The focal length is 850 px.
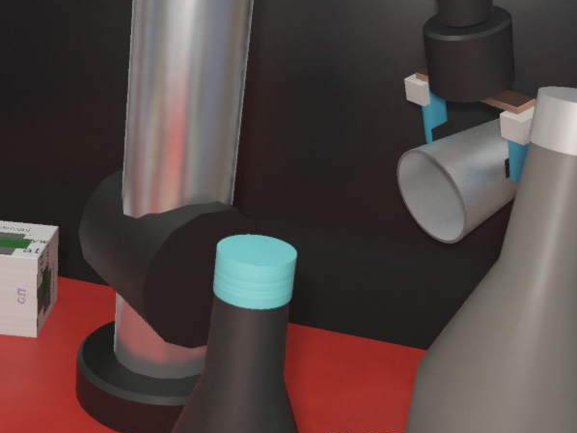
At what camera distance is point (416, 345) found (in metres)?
0.94

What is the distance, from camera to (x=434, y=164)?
30.58 inches

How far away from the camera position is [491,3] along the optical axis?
2.188ft

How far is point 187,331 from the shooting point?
0.56m

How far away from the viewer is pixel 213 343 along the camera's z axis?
0.32 m

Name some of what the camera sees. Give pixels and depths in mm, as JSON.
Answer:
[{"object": "cup", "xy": [469, 174], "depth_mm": 703}, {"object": "bottle", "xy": [526, 338], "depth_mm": 301}]

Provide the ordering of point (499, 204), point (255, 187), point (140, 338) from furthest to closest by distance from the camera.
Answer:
point (255, 187)
point (499, 204)
point (140, 338)

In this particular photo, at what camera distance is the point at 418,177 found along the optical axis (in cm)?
77.4

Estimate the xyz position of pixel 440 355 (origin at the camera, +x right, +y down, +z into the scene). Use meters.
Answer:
(0.057, 0.052, 0.324)

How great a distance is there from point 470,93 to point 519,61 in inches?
6.78

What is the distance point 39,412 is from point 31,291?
0.12 m

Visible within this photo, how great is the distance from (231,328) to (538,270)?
0.366 ft

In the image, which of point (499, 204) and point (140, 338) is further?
point (499, 204)

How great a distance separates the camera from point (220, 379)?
0.32m

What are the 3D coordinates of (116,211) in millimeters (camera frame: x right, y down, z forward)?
(-118, -4, 579)

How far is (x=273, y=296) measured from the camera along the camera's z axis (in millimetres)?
310

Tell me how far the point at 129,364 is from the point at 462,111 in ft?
1.43
